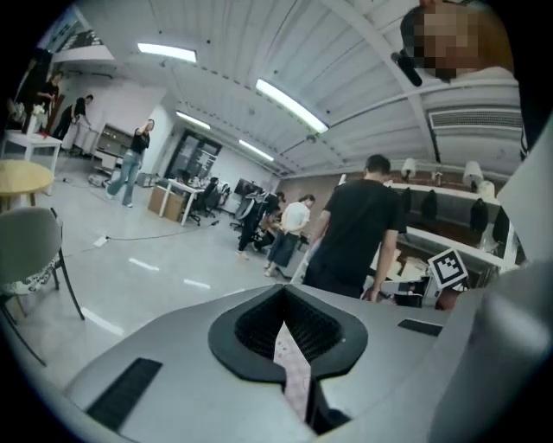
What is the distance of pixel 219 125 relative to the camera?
329.1 cm

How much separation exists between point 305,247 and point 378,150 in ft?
7.462

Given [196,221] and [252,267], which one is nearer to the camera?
[252,267]

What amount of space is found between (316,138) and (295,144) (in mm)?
848

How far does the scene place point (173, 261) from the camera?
1.266 m

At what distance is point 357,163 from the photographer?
2.340 meters

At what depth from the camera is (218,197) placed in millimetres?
2771

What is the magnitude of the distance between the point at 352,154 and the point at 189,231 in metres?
3.662

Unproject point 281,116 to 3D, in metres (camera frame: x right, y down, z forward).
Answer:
(0.031, -2.128, 2.241)

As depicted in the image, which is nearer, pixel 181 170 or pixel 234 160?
pixel 181 170

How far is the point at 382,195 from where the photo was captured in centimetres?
59.2

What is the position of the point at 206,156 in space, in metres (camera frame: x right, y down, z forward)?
(-2.919, -2.573, 4.476)

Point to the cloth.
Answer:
[297, 381]

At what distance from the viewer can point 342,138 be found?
2.119 metres

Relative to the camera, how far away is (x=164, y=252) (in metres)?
1.312

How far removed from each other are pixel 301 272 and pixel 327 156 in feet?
8.581

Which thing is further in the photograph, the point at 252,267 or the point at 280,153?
the point at 280,153

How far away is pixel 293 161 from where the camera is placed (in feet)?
14.051
